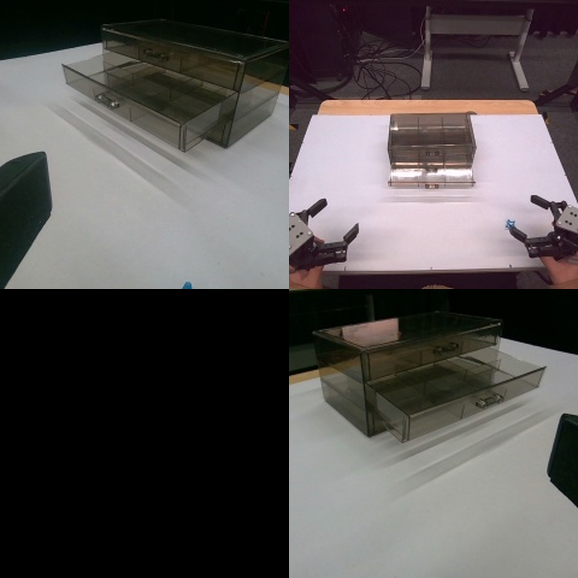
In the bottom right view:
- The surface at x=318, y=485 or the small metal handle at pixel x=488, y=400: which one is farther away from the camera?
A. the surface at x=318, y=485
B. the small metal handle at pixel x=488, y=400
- B
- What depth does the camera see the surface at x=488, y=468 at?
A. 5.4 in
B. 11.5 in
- B
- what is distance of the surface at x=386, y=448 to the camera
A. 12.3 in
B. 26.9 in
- A
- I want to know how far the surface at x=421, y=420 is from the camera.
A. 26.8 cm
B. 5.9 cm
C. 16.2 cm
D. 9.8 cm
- A
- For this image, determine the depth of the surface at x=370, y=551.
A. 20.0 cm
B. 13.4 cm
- A
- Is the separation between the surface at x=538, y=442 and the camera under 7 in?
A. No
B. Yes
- A
